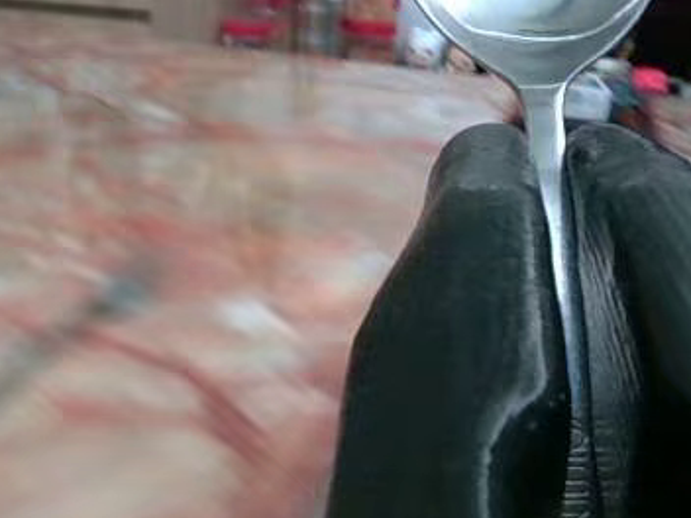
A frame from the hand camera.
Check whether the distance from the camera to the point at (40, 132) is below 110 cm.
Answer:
Yes
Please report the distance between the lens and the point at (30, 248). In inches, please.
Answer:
17.0 in
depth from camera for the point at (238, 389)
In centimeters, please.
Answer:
31.5 cm
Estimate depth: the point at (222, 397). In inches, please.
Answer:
12.2 in
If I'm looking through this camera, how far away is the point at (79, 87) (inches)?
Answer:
30.5 in
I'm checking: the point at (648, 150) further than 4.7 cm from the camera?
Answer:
Yes
